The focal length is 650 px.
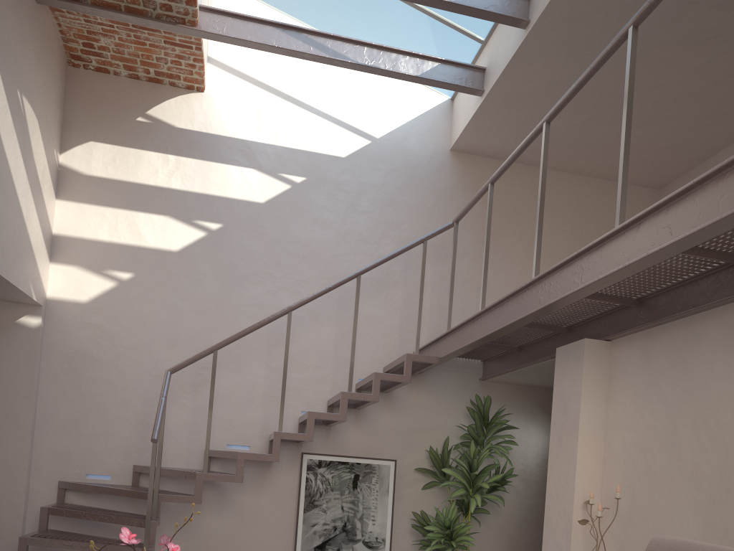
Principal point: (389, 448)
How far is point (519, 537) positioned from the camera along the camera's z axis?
6.53 m

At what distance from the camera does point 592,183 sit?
22.1 ft

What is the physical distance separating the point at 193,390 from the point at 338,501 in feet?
5.42

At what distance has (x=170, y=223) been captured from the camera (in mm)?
5835

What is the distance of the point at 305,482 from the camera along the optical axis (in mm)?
5952

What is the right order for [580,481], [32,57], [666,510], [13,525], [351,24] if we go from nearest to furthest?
[666,510]
[580,481]
[32,57]
[13,525]
[351,24]

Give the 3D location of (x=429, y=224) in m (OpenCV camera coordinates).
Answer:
(0.40, -2.19, 6.36)

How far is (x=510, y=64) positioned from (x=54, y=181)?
153 inches

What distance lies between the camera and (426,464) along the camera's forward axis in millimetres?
6332

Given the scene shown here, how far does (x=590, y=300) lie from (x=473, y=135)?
9.57 feet

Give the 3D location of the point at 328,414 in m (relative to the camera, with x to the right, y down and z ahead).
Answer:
(-0.48, -0.28, 5.20)

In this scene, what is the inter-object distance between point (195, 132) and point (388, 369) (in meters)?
2.76

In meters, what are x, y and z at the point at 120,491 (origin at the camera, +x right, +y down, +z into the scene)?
(-2.13, 0.33, 5.16)

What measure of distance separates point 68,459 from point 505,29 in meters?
5.04

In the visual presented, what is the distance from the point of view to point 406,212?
6.31 metres

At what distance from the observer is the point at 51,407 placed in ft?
18.4

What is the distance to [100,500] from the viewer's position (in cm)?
569

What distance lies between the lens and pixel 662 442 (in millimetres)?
3601

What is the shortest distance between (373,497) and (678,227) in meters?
4.03

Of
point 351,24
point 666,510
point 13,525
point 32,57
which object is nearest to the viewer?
point 666,510

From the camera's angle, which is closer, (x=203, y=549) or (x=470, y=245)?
(x=203, y=549)

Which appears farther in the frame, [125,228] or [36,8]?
[125,228]

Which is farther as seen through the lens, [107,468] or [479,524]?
[479,524]
